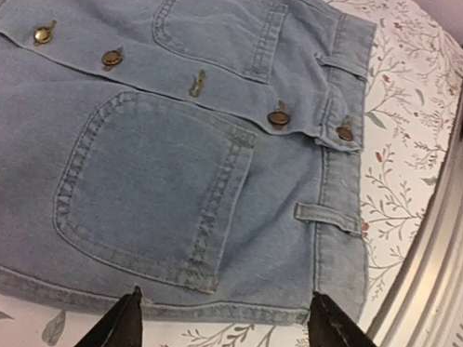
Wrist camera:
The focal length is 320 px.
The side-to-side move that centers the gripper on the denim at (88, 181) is nine centimetres to the left.
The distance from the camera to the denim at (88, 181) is twenty centimetres.
